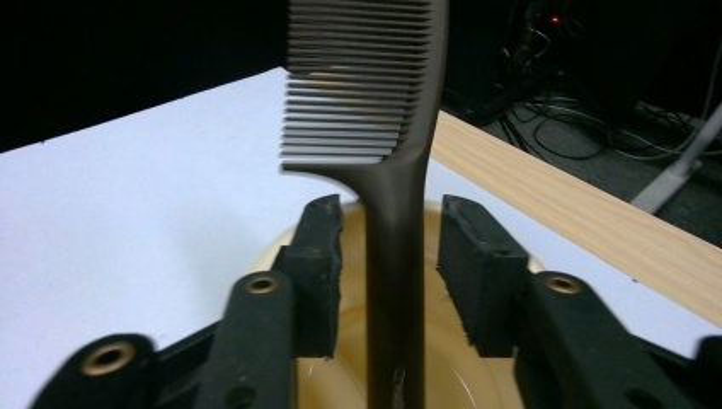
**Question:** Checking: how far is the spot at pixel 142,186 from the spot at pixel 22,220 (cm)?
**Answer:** 7.7 centimetres

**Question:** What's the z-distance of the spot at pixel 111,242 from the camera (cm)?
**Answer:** 24.1 centimetres

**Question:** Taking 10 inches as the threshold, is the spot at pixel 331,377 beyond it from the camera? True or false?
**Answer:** False

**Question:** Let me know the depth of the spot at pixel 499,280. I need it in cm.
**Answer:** 7.5 centimetres

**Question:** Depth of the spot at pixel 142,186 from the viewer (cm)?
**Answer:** 28.3 centimetres

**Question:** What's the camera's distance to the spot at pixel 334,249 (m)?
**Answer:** 0.081 metres

